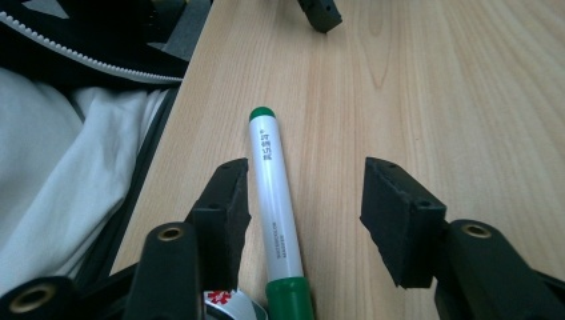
[INFO] closer to viewer the green marker at (275, 200) vs pixel (508, 60): green marker at (275, 200)
[INFO] relative depth pixel (83, 139) wrt pixel (73, 199) (centimetres): 2.6
[INFO] farther one between pixel (153, 110) and pixel (393, 300): pixel (153, 110)
[INFO] depth reading for pixel (196, 172) (centimetres): 15.3
[INFO] depth of pixel (451, 194) (centimetres): 13.5
[INFO] range pixel (73, 199) to pixel (508, 60) (centimetres): 26.8
